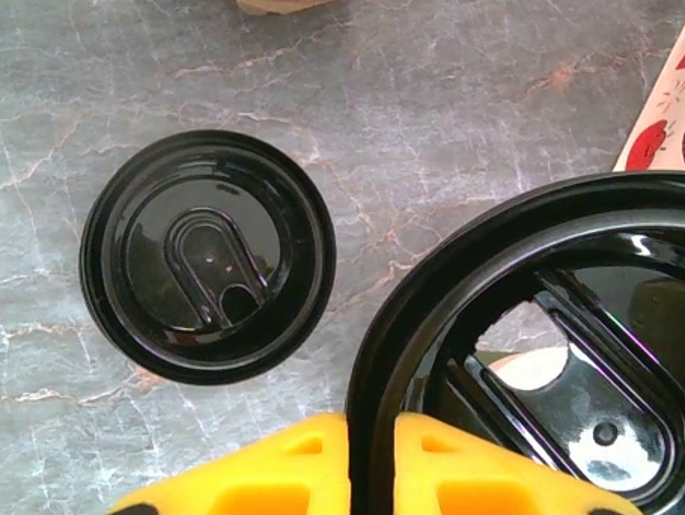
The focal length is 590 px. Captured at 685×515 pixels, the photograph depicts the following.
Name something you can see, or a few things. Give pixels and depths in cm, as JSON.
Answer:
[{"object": "round black plastic lid", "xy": [596, 389], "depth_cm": 11.0}]

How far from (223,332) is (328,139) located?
11.3 cm

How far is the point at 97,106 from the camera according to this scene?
0.843ft

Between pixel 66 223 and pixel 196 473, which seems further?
pixel 66 223

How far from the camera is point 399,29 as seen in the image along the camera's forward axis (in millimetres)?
301

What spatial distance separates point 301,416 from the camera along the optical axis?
0.279 m

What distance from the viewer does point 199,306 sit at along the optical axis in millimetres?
223

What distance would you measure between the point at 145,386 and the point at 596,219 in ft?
0.730

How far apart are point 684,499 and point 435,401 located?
1.99 inches

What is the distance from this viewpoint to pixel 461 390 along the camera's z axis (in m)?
0.107

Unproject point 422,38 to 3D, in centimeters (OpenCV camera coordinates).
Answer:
(4.2, -11.6, 30.5)

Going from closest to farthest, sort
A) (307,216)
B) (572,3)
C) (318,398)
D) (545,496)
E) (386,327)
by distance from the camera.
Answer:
(545,496), (386,327), (307,216), (318,398), (572,3)

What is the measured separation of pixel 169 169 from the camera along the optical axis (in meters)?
0.205

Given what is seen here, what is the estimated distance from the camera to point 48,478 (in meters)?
0.248

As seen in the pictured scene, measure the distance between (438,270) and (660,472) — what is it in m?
0.064

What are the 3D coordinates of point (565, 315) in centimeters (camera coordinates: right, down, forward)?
(4.0, 1.0, 10.5)

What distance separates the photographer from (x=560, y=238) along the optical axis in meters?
0.082

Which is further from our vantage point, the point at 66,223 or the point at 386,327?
the point at 66,223
